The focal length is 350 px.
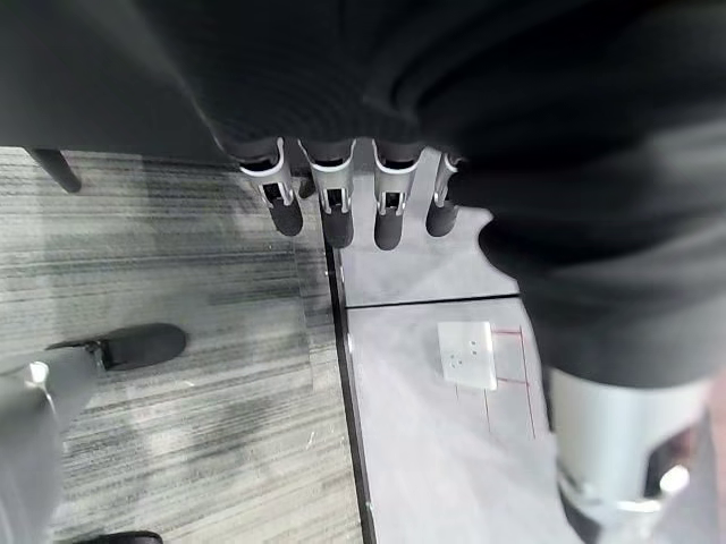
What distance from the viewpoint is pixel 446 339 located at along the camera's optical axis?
48.3cm

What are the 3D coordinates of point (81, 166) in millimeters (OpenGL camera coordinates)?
(-439, 193, -539)

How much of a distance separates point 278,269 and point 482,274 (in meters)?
0.413

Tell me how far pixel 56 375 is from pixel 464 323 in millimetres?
398

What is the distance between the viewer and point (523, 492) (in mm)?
405

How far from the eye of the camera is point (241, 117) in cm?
7.7

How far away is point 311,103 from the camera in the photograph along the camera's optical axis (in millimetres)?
71

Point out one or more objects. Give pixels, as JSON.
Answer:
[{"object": "wall socket", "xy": [467, 354]}]

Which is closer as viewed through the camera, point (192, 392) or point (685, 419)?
point (685, 419)

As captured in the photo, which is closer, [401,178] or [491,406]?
[401,178]

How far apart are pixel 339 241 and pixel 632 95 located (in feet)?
0.525

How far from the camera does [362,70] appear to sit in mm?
61

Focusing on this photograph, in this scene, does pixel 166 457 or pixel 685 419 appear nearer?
pixel 685 419

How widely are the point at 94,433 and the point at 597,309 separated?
2.263ft

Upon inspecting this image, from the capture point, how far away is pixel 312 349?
72.2 centimetres

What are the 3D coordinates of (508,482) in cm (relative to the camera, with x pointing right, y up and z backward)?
(16.2, -22.3, -42.1)

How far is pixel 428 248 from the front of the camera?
1.625 feet

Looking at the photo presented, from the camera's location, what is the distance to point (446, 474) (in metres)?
0.515
